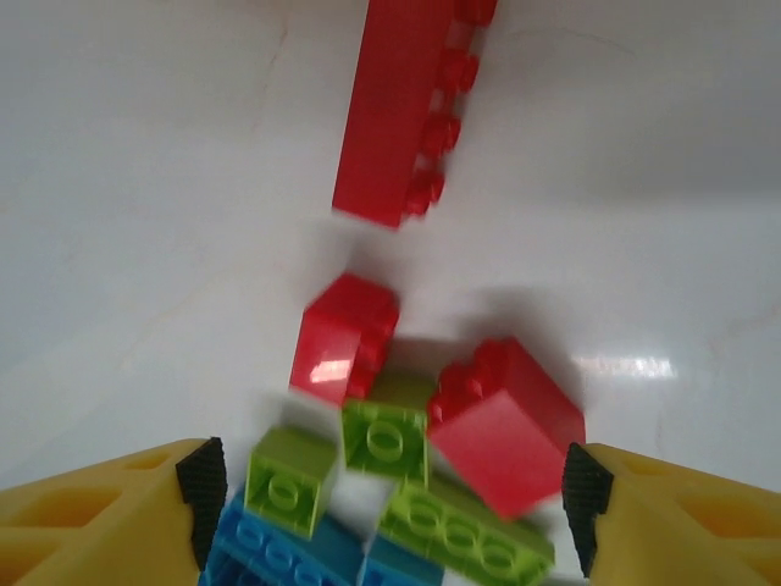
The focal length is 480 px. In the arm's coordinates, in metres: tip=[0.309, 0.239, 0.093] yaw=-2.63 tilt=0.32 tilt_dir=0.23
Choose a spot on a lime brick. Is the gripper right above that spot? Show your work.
Lime brick: at (383, 426)
Spot straight below the gripper: (462, 312)
Offset right in the picture ≈ -0.021 m
Offset up in the picture ≈ -0.037 m
Picture right, in the arm's axes = (cos(yaw), sin(yaw)) = (cos(-2.63), sin(-2.63)) = (-0.872, -0.490)
Picture up, in the arm's axes = (-sin(yaw), cos(yaw)) = (0.490, -0.872)
Move = offset right × picture right + offset up × picture up = -0.021 × (-0.872, -0.490) + (-0.037) × (0.490, -0.872) = (0.000, 0.043) m
Goal = tip + move = (0.309, 0.239) + (0.000, 0.043) = (0.309, 0.282) m
Length of the move = √(0.000² + 0.043²) = 0.043 m
Lined up (within 0.02 m)? 0.043 ≥ 0.02, so no
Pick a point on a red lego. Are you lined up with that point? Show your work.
Red lego: at (503, 424)
Spot straight below the gripper: (462, 312)
Offset right in the picture ≈ 0.019 m
Offset up in the picture ≈ -0.020 m
Picture right, in the arm's axes = (cos(yaw), sin(yaw)) = (cos(-2.63), sin(-2.63)) = (-0.872, -0.490)
Picture up, in the arm's axes = (-sin(yaw), cos(yaw)) = (0.490, -0.872)
Move = offset right × picture right + offset up × picture up = 0.019 × (-0.872, -0.490) + (-0.020) × (0.490, -0.872) = (-0.026, 0.008) m
Goal = tip + move = (0.309, 0.239) + (-0.026, 0.008) = (0.283, 0.247) m
Length of the move = √((-0.026)² + 0.008²) = 0.027 m
Lined up (within 0.02 m)? 0.027 ≥ 0.02, so no
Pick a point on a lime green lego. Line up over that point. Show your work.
Lime green lego: at (291, 475)
Spot straight below the gripper: (462, 312)
Offset right in the picture ≈ -0.060 m
Offset up in the picture ≈ -0.072 m
Picture right, in the arm's axes = (cos(yaw), sin(yaw)) = (cos(-2.63), sin(-2.63)) = (-0.872, -0.490)
Picture up, in the arm's axes = (-sin(yaw), cos(yaw)) = (0.490, -0.872)
Move = offset right × picture right + offset up × picture up = -0.060 × (-0.872, -0.490) + (-0.072) × (0.490, -0.872) = (0.017, 0.092) m
Goal = tip + move = (0.309, 0.239) + (0.017, 0.092) = (0.326, 0.331) m
Length of the move = √(0.017² + 0.092²) = 0.094 m
Already lined up (within 0.02 m)? 0.094 ≥ 0.02, so no
